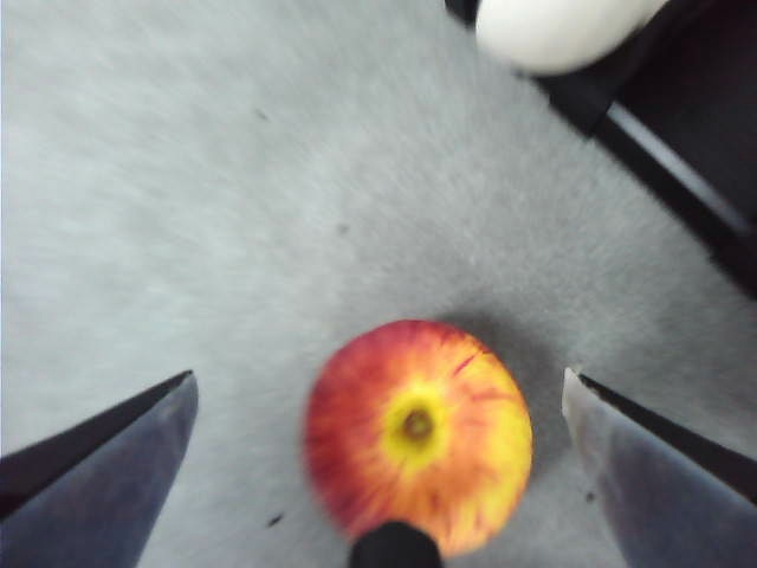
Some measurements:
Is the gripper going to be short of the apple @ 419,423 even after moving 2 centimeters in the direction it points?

no

